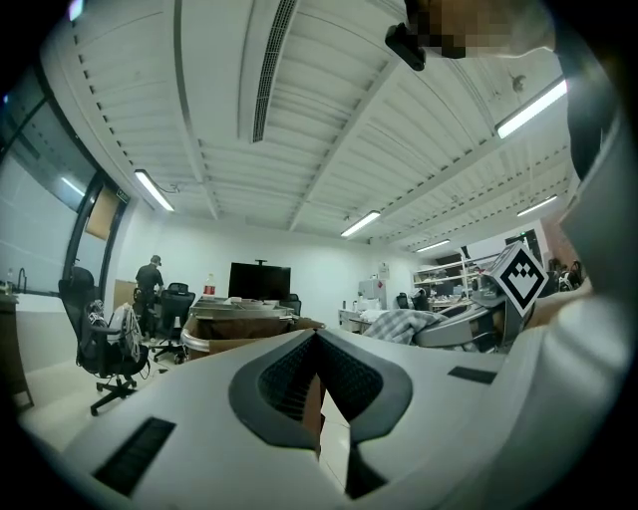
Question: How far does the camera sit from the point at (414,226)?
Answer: The camera is separated from the point at (414,226) by 4.03 m.

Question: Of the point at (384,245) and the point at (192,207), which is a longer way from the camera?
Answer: In this photo, of the point at (384,245) and the point at (192,207), the more distant one is the point at (384,245).

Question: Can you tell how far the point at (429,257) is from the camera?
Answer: The camera depth at the point at (429,257) is 5.82 m.

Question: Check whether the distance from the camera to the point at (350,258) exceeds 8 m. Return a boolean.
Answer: false

